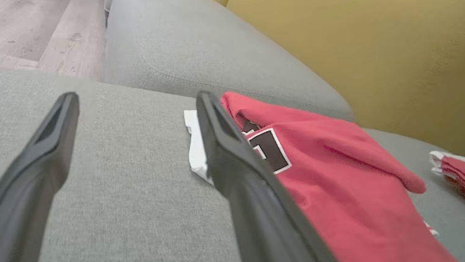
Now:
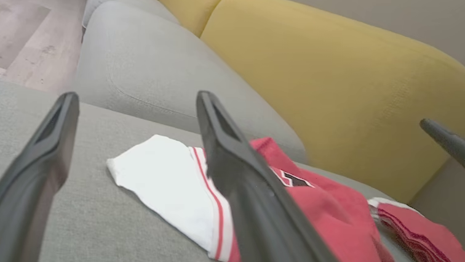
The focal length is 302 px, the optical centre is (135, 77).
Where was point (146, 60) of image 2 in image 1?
[176, 36]
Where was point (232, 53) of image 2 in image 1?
[263, 19]
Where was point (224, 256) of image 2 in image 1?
hidden
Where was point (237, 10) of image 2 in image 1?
out of view
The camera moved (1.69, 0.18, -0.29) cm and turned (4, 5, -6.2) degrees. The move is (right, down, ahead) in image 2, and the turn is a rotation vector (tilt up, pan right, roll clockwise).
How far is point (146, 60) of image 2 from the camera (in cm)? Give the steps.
Match in image 1: (176, 36)
Lens distortion: small
Corrected for the turn = (176, 36) rotated by (-4, -5, 6.2) degrees = (152, 61)
Disparity in x = 152 − 146 = 6 px, too small to triangulate
Estimated depth ≈ 77.3 cm
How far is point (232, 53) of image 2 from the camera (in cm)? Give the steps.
Match in image 1: (263, 19)
Lens distortion: small
Corrected for the turn = (263, 19) rotated by (-4, -5, 6.2) degrees = (236, 54)
Disparity in x = 236 − 232 = 4 px, too small to triangulate
Estimated depth ≈ 131.8 cm
